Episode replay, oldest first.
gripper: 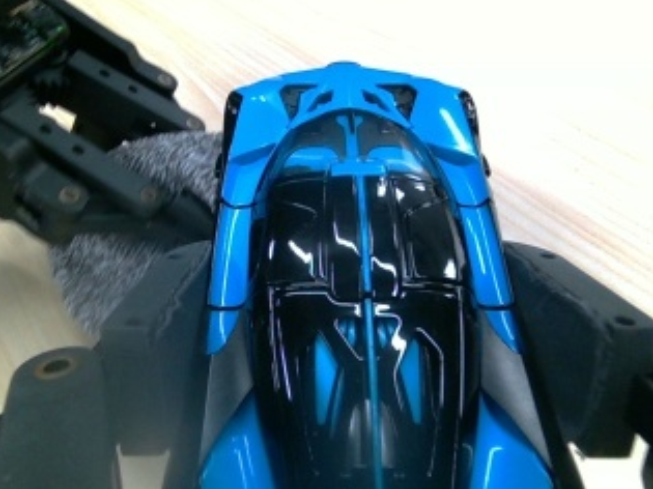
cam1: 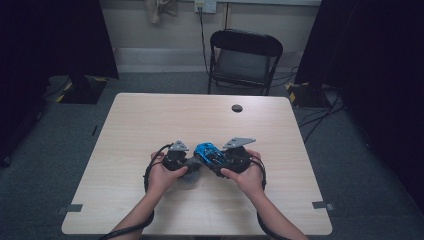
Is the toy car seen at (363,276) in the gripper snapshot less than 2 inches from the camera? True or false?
false
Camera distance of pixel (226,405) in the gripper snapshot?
2.7 inches
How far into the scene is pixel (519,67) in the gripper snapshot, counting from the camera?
9.8 inches
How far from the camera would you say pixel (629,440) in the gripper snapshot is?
2.8 inches
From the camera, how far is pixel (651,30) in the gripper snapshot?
10.0 inches
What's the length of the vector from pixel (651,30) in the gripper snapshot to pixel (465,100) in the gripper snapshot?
9.3 inches
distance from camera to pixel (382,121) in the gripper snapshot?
3.5 inches
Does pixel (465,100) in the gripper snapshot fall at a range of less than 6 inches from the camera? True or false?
true
